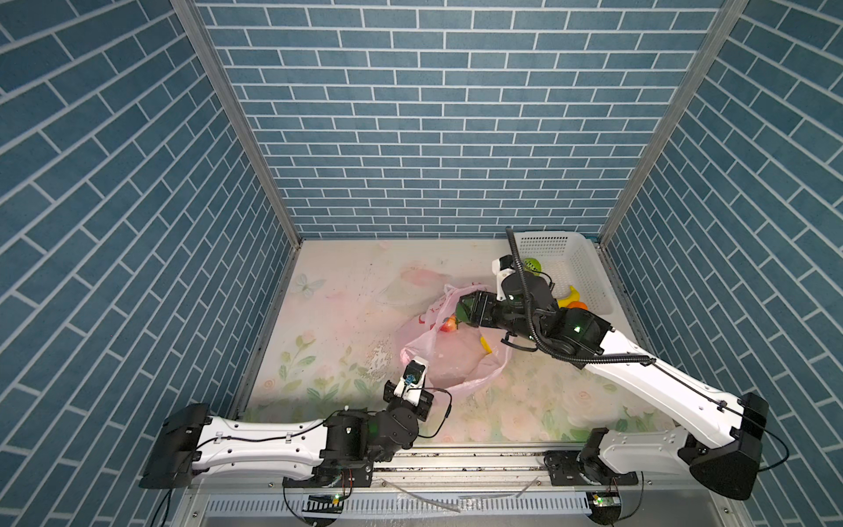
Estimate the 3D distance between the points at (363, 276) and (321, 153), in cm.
41.7
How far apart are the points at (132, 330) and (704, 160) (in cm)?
130.6
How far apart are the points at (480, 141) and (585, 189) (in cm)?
41.0
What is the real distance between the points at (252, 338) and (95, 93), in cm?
68.3
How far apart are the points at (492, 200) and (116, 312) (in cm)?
100.1
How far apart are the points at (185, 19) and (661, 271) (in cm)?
137.5
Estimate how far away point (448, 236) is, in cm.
125.9
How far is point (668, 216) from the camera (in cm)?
93.4
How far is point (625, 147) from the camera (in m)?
0.995
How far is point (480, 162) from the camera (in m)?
1.025
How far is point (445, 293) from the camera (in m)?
0.818
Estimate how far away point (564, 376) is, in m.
0.904
